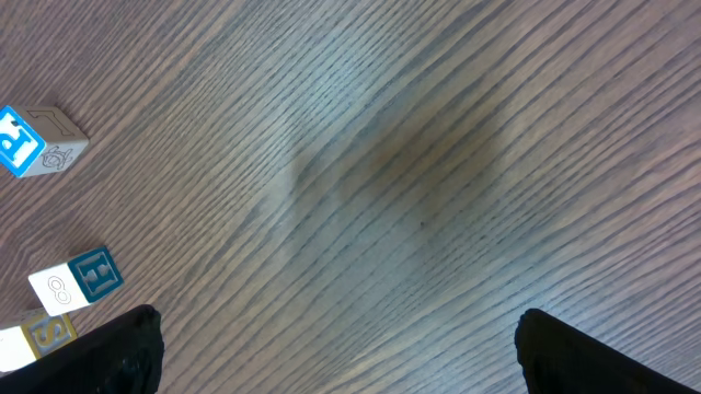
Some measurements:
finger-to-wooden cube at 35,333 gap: 26.2 centimeters
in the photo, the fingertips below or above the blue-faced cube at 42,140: Below
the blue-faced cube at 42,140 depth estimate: 20.3 centimeters
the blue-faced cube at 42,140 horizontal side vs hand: Left
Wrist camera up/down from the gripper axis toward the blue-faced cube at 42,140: Up
